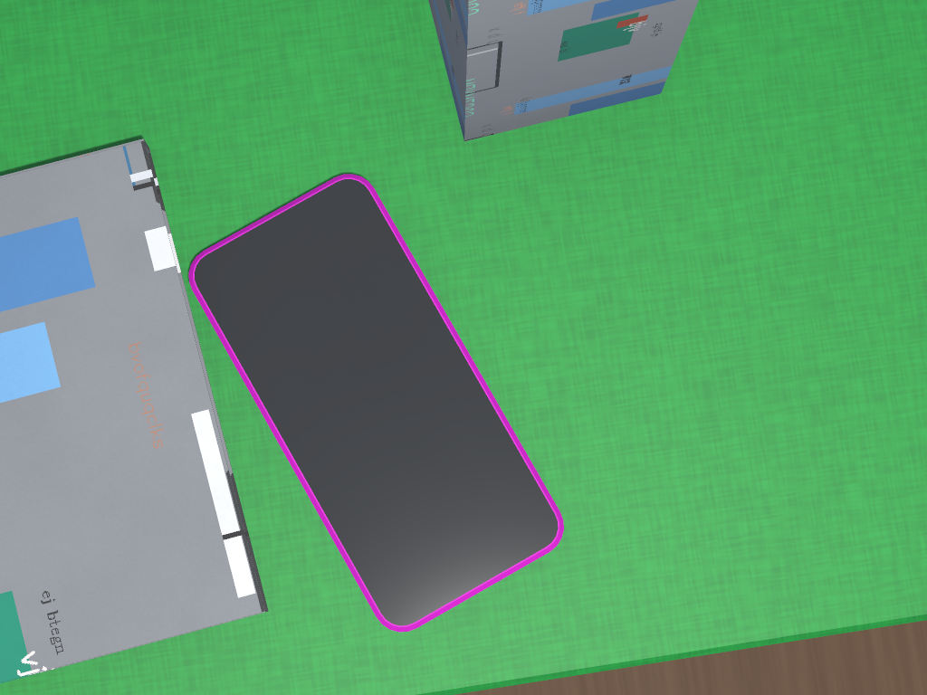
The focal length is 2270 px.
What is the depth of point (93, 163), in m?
0.745
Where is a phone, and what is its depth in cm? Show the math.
Position in the image: (376, 403)
Edge pixels: (268, 214), (482, 589)
Apparent size = √((482 - 268)² + (589 - 214)²) = 432 px
Actual size ≈ 14.2 cm
Depth = focal length · actual size / apparent size = 2270 · 14.2 / 432 = 74.6 cm
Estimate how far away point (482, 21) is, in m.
0.610
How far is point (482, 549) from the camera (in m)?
0.738
